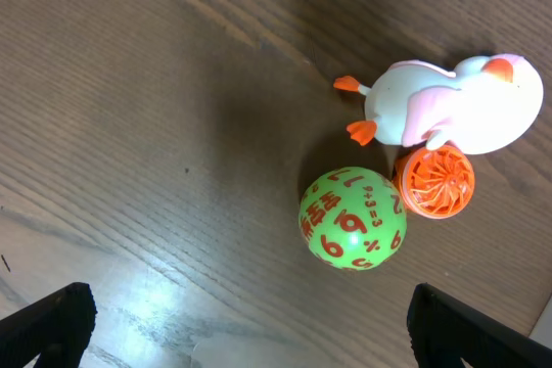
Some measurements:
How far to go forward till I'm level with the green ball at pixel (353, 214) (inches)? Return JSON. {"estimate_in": 3.5}
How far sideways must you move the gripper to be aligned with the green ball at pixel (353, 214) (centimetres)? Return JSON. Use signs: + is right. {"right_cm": 6.1}
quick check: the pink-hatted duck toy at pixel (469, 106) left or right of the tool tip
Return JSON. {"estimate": "right"}
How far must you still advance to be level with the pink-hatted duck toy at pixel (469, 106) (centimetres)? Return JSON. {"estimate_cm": 13.7}
